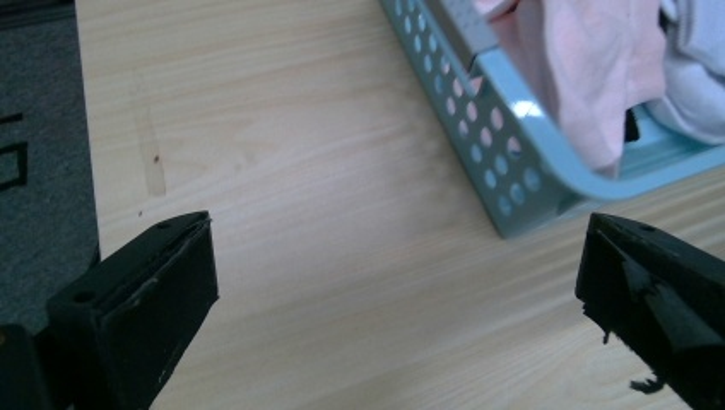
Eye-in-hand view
Q1. If I'm looking through this camera, how far away is the point at (520, 154)?
(A) 10 cm
(B) 15 cm
A1. B

Q2. Report the point-to-point distance between the pink cloth at (590, 69) and the point at (520, 154).
(A) 56 cm
(B) 10 cm
(C) 31 cm
(D) 18 cm
A2. B

Q3. Which has more distance from the camera: the point at (26, 46) or the pink cloth at (590, 69)?
(A) the pink cloth at (590, 69)
(B) the point at (26, 46)
A3. B

Q4. How far would I have to move to get from the point at (645, 212) to the point at (618, 390) in a straight line?
(A) 10 cm
(B) 17 cm
A4. A

Q5. How much farther off is the point at (344, 111) than the point at (618, 390)?
(A) 5 cm
(B) 22 cm
(C) 10 cm
(D) 2 cm
A5. A

Q6. Depth to the point at (231, 347), please.
(A) 17 cm
(B) 27 cm
A6. A

Q7. Work out how far the point at (602, 108) is from the camera's viewpoint.
(A) 21 cm
(B) 14 cm
A7. A

